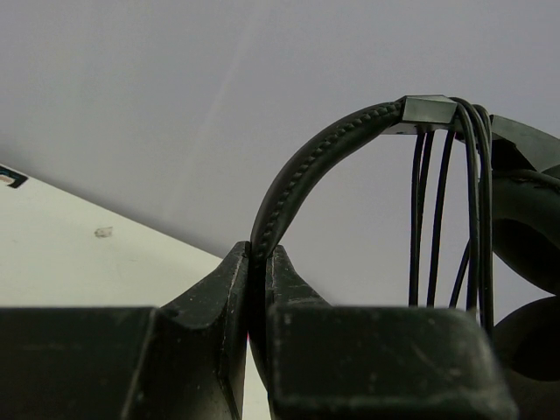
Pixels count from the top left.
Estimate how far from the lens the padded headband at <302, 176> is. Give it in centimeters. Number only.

12.7

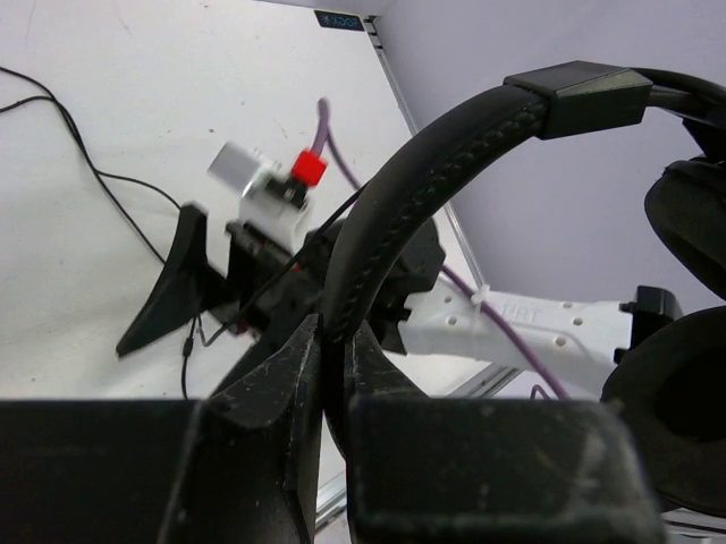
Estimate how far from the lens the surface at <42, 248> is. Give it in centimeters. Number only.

44.6

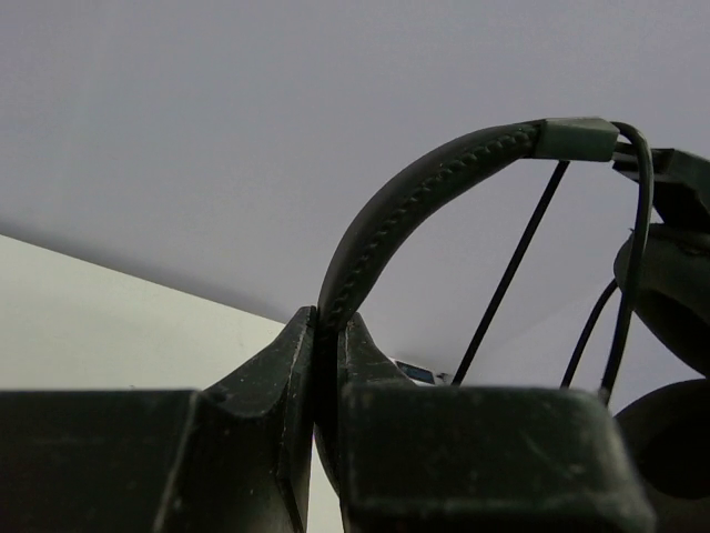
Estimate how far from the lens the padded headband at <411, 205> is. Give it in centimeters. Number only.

11.4

